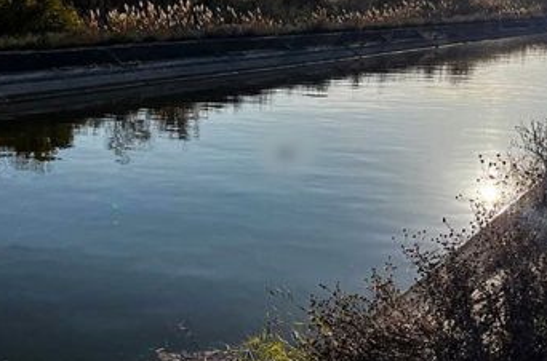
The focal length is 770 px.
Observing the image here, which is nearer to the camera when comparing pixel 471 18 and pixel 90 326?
pixel 90 326

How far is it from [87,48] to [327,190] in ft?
55.1

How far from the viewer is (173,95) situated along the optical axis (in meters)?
23.8

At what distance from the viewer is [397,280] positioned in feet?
27.2

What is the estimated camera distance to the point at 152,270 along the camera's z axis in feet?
27.7

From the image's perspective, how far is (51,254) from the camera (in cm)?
902

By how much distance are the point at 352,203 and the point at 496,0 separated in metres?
69.0

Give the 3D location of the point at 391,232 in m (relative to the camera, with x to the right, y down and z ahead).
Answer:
(1.51, 0.66, 9.78)

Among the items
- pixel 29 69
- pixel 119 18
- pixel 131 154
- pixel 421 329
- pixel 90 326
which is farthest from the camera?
pixel 119 18

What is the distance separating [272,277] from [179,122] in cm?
1089

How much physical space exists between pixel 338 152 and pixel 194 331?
835 cm

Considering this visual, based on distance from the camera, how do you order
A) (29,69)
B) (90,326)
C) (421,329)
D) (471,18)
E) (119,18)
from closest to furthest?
(421,329)
(90,326)
(29,69)
(119,18)
(471,18)

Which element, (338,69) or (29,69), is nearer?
(29,69)

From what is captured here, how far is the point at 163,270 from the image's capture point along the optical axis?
27.8 feet

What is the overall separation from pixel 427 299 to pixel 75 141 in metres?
12.8

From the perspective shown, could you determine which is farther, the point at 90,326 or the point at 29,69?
the point at 29,69

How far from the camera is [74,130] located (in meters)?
17.6

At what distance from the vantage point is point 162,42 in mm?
29522

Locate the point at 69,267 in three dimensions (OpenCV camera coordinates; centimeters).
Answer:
(-224, 95, 858)

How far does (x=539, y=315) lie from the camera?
4185mm

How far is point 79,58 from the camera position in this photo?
25.5 meters

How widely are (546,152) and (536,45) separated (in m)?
40.6

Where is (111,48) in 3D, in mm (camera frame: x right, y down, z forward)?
(-5702, -4648, 27020)
